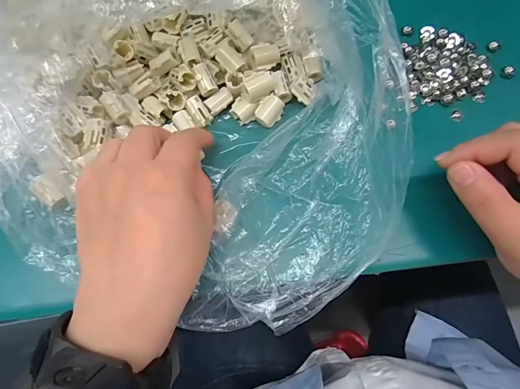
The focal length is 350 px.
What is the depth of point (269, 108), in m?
0.260
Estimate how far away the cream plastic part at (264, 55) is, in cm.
27.1
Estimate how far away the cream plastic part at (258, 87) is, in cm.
26.1
